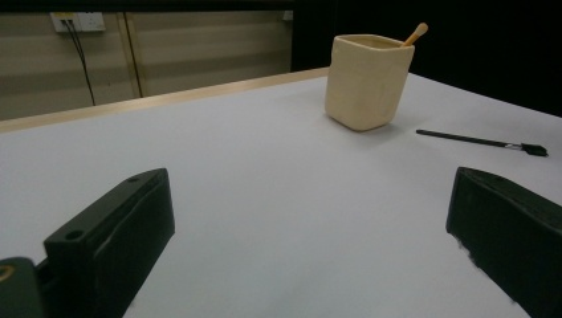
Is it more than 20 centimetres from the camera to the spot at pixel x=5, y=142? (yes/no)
Yes
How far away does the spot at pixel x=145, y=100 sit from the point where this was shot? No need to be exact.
Relative to the camera, the spot at pixel x=145, y=100 sits at a depth of 49 centimetres.
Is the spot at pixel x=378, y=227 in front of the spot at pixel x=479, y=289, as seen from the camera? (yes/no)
No
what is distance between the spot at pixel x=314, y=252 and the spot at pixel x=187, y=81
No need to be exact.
The distance separating the spot at pixel x=314, y=252 and the spot at pixel x=187, y=81 is roughly 153 centimetres.
